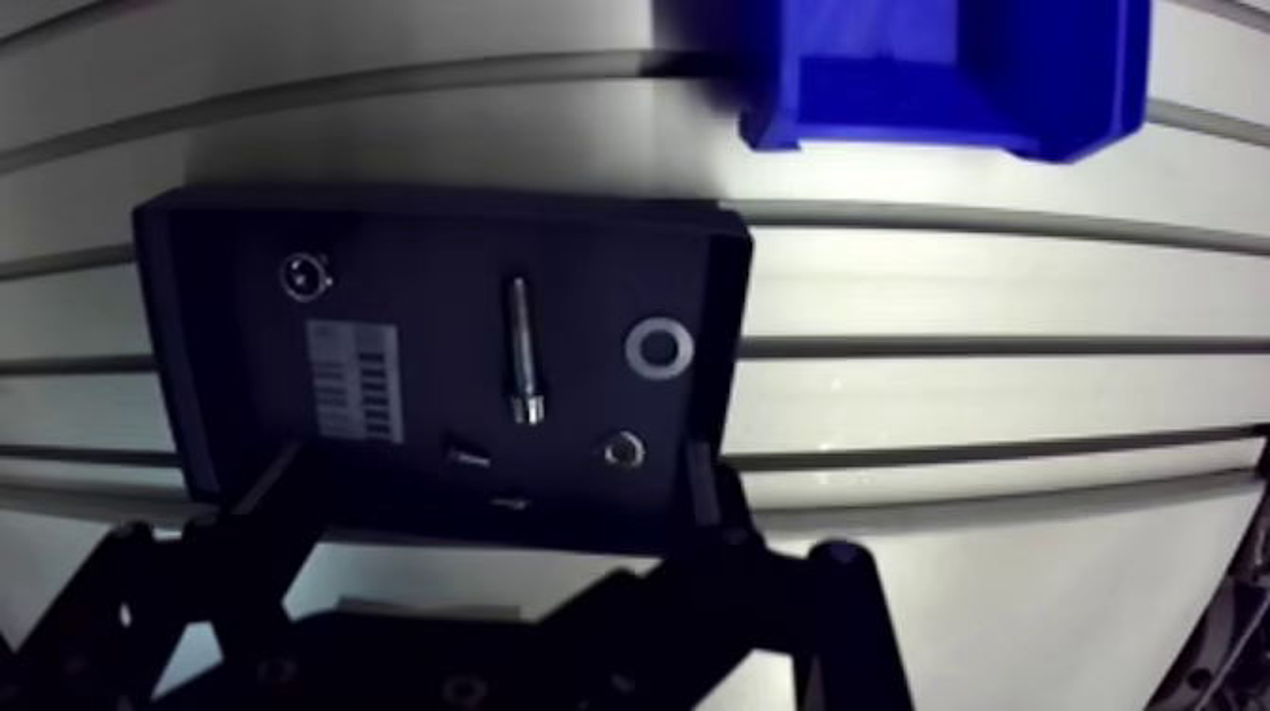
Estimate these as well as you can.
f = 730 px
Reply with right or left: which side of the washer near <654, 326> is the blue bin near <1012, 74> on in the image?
Right
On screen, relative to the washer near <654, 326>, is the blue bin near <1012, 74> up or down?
Up
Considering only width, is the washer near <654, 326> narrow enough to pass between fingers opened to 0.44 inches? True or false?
False
